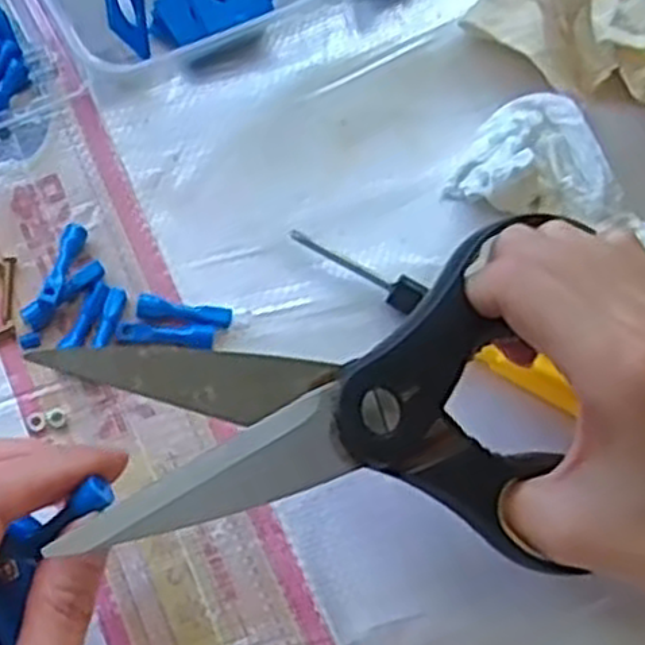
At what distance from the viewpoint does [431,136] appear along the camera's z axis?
0.418 m

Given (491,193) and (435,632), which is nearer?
(435,632)

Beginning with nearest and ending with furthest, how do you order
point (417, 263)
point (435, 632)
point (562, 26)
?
point (435, 632) < point (417, 263) < point (562, 26)

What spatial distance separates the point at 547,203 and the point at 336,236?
8.8 cm

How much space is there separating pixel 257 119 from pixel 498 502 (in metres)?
0.190

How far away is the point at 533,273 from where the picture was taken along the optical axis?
31.0 centimetres

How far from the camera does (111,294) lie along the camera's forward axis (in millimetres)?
355

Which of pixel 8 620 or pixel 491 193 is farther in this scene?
pixel 491 193

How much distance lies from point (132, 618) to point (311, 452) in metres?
0.101

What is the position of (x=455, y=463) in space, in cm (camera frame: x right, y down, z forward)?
(4.0, 4.4, 30.9)

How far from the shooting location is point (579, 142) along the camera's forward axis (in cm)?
40.4

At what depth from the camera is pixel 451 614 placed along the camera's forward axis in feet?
1.141

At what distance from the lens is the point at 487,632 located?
34.8cm

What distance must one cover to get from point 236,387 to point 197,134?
16.0 cm

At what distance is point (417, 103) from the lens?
1.378 ft

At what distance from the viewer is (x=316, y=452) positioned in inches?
11.03

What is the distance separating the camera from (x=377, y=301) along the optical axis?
38.2 centimetres

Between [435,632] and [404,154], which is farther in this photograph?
[404,154]

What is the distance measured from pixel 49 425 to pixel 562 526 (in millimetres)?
179

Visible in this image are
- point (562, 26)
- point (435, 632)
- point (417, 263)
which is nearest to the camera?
point (435, 632)

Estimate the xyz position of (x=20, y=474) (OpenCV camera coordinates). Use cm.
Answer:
(-8.1, 4.1, 24.2)

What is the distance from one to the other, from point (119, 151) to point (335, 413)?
0.167 m

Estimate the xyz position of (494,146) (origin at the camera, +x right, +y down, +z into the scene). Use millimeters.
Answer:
(68, -72, 401)
